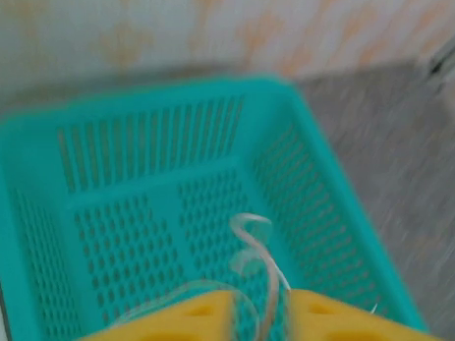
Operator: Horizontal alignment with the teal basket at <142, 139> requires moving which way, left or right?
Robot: Going by the photo, left.
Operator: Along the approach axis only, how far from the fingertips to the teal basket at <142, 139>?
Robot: Estimated 0.247 metres.
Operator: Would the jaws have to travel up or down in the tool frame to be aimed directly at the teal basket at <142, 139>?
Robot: You'd move down.
